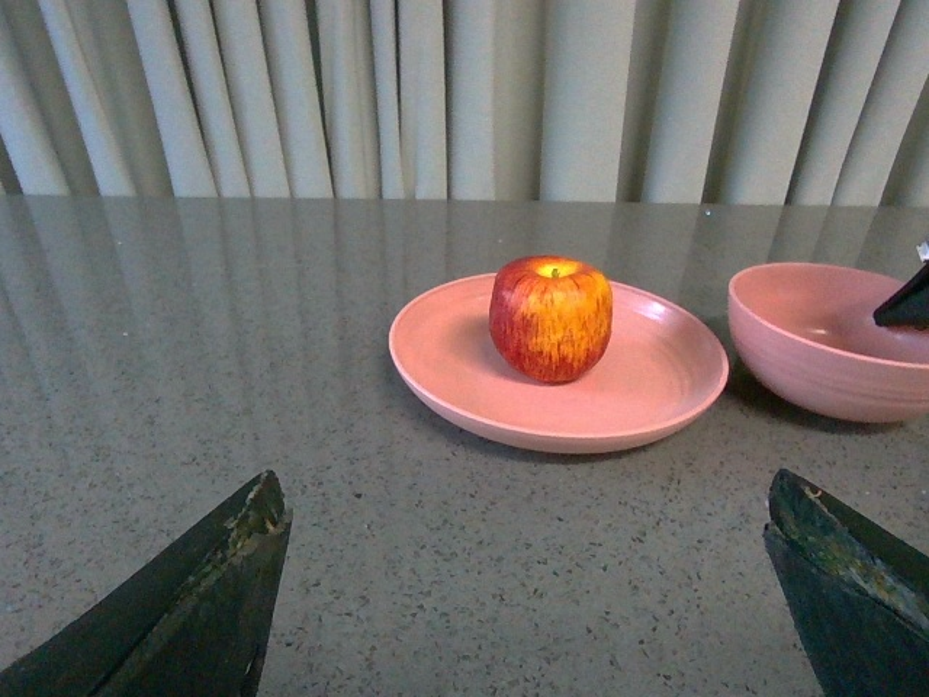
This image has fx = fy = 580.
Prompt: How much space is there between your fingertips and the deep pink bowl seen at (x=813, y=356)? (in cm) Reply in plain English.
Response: I'd put it at 24.2 cm.

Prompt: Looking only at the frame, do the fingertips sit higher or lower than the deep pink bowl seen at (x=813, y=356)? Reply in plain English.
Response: In the frame, the fingertips appear lower than the deep pink bowl seen at (x=813, y=356).

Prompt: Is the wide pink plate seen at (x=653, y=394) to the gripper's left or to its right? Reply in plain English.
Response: Right!

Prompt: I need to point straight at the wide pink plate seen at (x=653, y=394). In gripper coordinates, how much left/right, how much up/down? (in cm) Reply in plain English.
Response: It's 10.0 cm right and 11.4 cm down.

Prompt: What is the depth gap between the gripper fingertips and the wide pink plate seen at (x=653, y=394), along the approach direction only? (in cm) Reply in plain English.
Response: Looks like 19.8 cm.

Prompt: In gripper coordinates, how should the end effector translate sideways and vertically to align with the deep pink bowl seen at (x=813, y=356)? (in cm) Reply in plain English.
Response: It's 16.2 cm right and 7.1 cm down in the gripper's frame.

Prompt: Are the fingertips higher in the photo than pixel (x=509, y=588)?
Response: Yes.

